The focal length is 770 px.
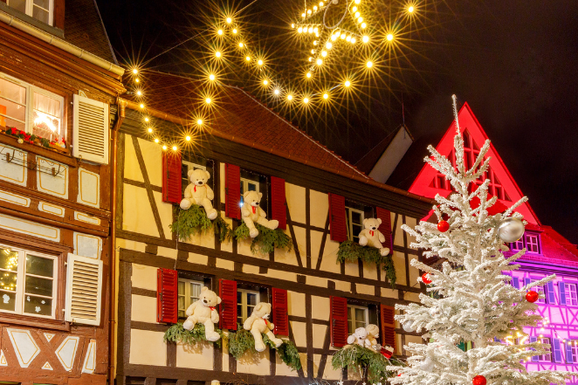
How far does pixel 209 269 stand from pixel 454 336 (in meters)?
5.64

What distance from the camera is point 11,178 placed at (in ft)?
35.7

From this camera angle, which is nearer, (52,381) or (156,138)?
(52,381)

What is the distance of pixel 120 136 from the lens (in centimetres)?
1300

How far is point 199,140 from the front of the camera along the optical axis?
46.3 ft

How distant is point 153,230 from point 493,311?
6177mm

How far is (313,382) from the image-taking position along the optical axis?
1459cm

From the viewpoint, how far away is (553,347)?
27.4 m

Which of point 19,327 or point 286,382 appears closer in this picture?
point 19,327

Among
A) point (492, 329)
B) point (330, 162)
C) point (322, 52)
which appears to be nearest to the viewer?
point (492, 329)

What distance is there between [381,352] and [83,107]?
25.6 feet

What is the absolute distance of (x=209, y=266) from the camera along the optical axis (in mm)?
13665

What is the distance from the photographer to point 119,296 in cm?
1215

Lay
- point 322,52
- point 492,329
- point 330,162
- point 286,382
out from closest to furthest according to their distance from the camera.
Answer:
1. point 492,329
2. point 322,52
3. point 286,382
4. point 330,162

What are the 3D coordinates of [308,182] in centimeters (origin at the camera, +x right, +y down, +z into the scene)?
(41, -20, 1593)

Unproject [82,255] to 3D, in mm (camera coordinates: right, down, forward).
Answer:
(-3116, 949, 11604)

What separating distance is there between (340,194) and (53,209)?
22.8ft

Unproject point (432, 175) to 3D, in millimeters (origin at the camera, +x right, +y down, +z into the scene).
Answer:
(4186, -483, 22398)

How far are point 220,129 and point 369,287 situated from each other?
4.62 meters

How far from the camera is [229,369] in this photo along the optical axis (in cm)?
1335

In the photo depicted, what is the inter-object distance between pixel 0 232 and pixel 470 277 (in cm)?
628

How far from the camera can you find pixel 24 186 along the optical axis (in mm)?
10999

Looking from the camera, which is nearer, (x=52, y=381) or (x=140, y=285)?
(x=52, y=381)
